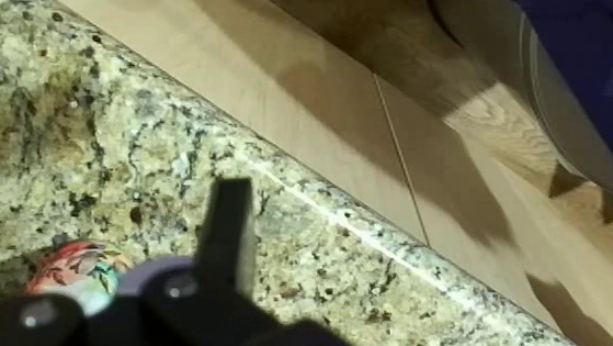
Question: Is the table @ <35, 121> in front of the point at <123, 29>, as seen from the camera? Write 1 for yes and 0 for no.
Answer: 1

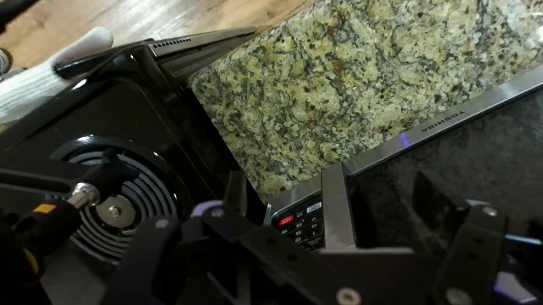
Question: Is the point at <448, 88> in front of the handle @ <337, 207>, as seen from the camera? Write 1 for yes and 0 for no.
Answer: 0

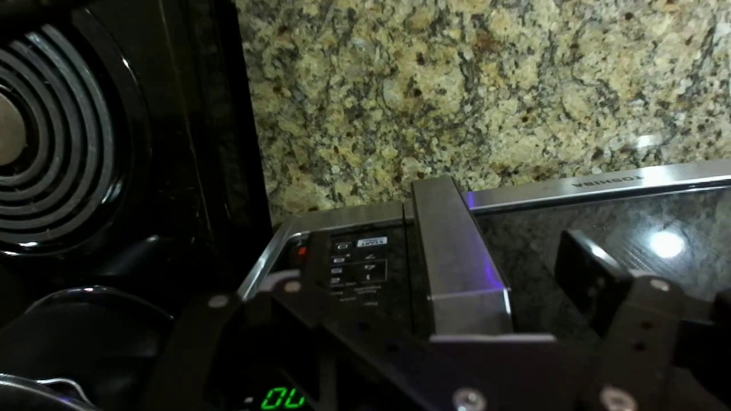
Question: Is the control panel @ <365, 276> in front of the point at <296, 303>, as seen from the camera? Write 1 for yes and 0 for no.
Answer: 0

